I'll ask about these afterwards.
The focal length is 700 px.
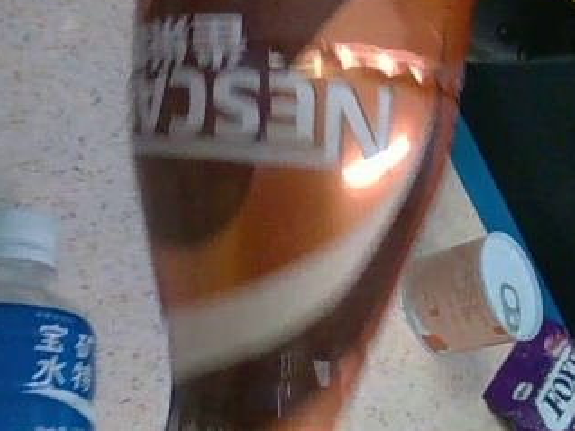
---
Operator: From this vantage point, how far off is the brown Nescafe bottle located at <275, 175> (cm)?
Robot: ~10.5 cm
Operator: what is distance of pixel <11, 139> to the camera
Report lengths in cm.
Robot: ~31.5 cm
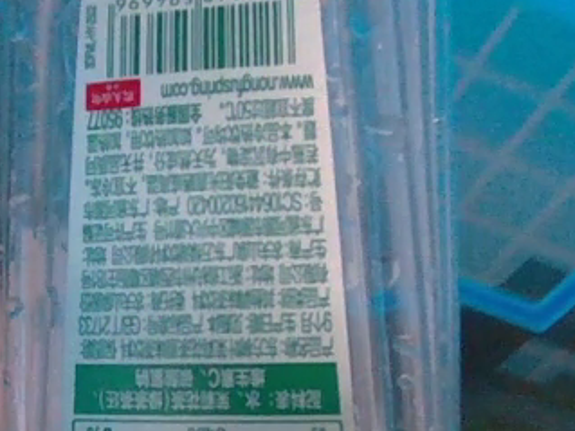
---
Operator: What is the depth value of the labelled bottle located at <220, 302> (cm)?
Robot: ~7.7 cm
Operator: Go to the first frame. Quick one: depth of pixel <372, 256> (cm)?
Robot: ~11.3 cm
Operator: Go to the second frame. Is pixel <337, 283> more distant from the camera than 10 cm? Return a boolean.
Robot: false
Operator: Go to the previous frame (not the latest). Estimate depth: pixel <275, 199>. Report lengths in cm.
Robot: ~10.6 cm
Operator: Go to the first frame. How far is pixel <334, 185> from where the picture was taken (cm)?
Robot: ~10.6 cm
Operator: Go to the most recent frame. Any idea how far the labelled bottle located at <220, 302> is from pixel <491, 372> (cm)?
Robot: ~39.3 cm
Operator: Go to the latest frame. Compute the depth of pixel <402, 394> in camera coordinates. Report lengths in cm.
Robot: ~7.5 cm
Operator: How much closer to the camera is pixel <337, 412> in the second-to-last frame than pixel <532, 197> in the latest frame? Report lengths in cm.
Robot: 22.7 cm
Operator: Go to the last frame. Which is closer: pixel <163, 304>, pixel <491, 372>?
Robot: pixel <163, 304>
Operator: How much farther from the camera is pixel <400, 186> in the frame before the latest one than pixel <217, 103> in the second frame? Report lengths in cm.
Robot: 3.0 cm
